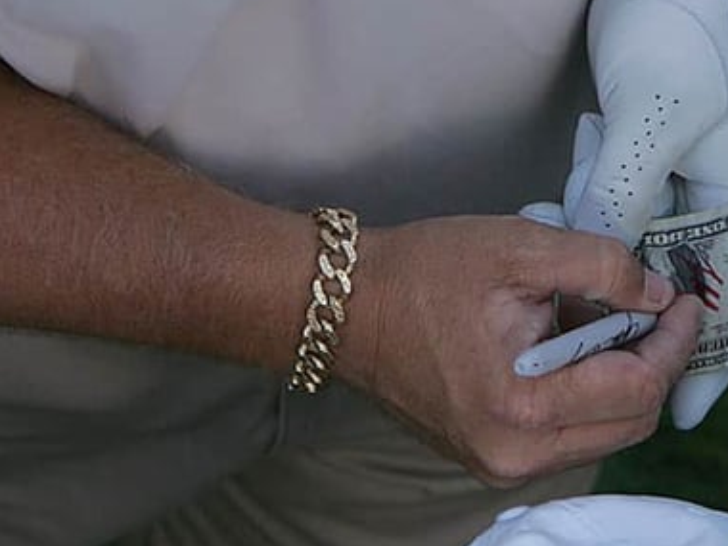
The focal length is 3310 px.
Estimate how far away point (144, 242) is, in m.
1.403
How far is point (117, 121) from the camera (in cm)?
143.0
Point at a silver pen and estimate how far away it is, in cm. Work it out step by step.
Position in the image: (583, 341)
Opposite edges: (514, 368), (656, 317)
Size in the image = √((656 − 514)² + (368 − 317)²) = 151 px
Real size ≈ 6.4 cm
Distance = focal length × real size / size in the image = 3310 × 6.4 / 151 = 140.3 cm
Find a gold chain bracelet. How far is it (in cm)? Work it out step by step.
Position in the image: (326, 299)
Opposite edges: (307, 391), (343, 209)
Size in the image = √((343 − 307)² + (391 − 209)²) = 186 px
Real size ≈ 7.9 cm
Distance = focal length × real size / size in the image = 3310 × 7.9 / 186 = 140.6 cm
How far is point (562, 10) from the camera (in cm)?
145.8
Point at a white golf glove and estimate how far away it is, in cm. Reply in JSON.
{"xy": [667, 119], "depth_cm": 142.2}
